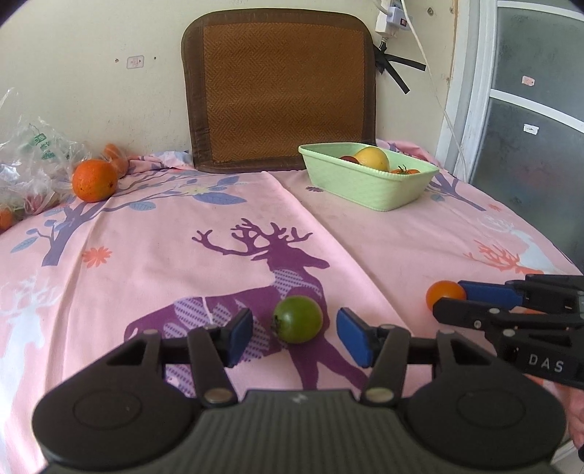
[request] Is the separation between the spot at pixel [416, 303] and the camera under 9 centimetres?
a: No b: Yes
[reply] a
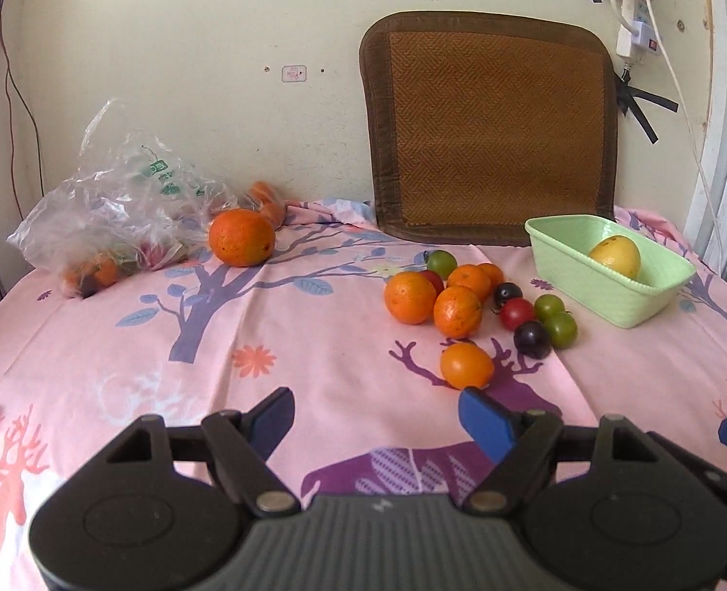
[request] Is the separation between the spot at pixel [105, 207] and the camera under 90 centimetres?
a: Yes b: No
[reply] a
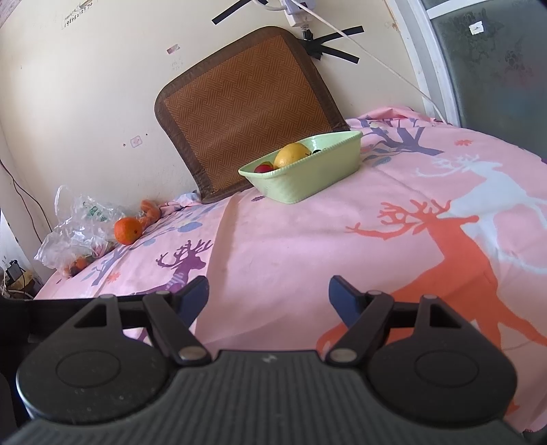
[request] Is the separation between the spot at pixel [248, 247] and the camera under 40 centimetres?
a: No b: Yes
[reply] b
